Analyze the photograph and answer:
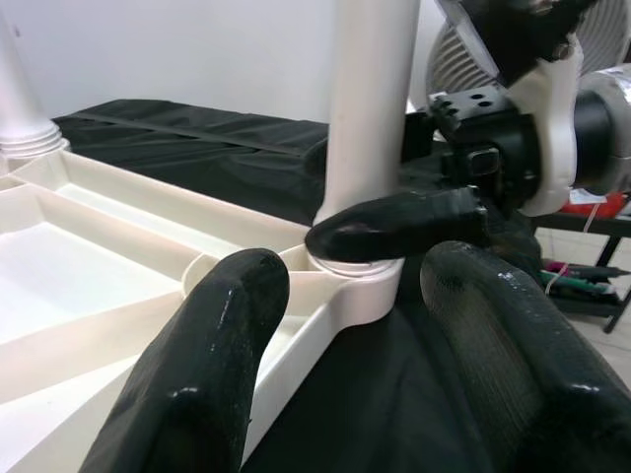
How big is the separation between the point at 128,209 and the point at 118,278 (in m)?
0.072

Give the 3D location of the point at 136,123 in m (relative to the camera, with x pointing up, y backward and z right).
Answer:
(0.135, -0.480, -0.221)

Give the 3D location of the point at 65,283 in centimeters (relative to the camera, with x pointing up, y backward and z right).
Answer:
(-2.9, -24.1, -15.4)

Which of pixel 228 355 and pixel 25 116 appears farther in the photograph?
pixel 25 116

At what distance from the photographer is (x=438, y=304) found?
0.094 meters

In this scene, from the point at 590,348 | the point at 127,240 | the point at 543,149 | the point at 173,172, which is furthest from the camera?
the point at 173,172

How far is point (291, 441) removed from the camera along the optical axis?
0.170m

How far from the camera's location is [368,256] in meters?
0.161

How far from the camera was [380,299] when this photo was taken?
0.683 ft

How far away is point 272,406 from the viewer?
163 millimetres

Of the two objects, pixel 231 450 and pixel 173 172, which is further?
pixel 173 172

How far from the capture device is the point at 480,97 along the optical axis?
0.611 feet

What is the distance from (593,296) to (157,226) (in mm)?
1134

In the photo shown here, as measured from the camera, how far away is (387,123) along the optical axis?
0.173 meters

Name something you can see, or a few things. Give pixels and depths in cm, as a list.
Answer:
- corner socket (355,285): 19.6 cm

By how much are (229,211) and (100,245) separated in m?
0.096

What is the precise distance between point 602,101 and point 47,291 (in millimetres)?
302

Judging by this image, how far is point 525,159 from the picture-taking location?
0.544 ft
